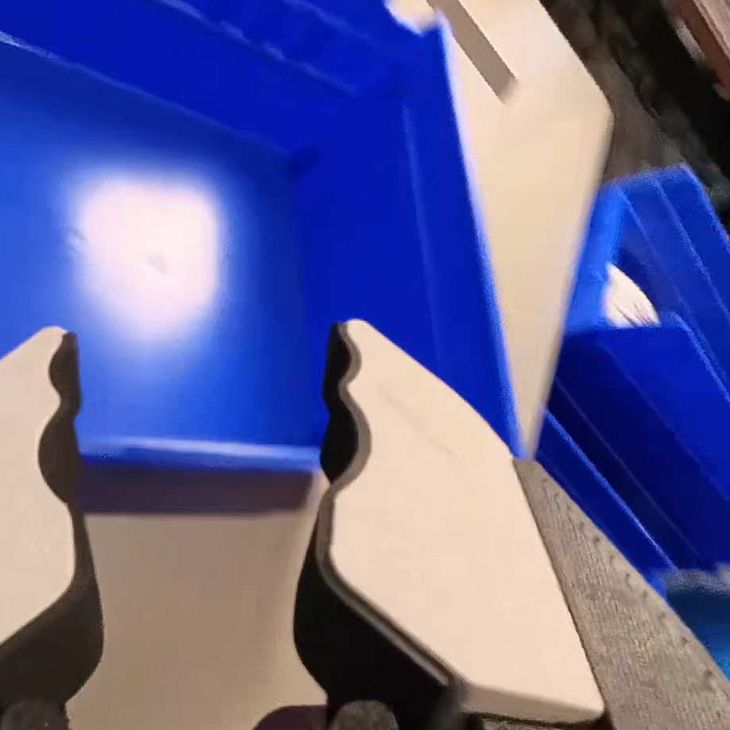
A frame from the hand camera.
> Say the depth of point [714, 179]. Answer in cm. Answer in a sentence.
Point [714, 179] has a depth from the camera of 280.4cm.
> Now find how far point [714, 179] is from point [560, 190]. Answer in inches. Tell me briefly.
Straight-line distance, point [560, 190] to point [714, 179]: 98.6in.
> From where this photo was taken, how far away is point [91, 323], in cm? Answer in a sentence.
The estimated depth of point [91, 323] from the camera is 25.1cm.
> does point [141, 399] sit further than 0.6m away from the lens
Nope.
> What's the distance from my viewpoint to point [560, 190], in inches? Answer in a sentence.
The estimated depth of point [560, 190] from the camera is 24.0in.
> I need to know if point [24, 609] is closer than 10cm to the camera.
Yep.
